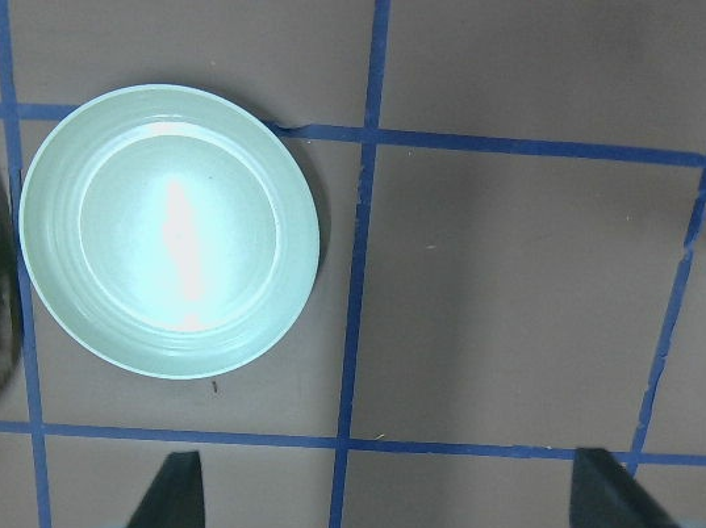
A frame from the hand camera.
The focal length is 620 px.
As the gripper's camera sees it, which way, up or down, to aim at the plate @ x=168, y=230? Answer in a sentence. Go up.
How far do I need to slide sideways to line up with the plate @ x=168, y=230? Tell me briefly. Around 13.7 cm to the left.
how far till the fingertips are even with the plate @ x=168, y=230
Tell me briefly. 27.5 cm or so.
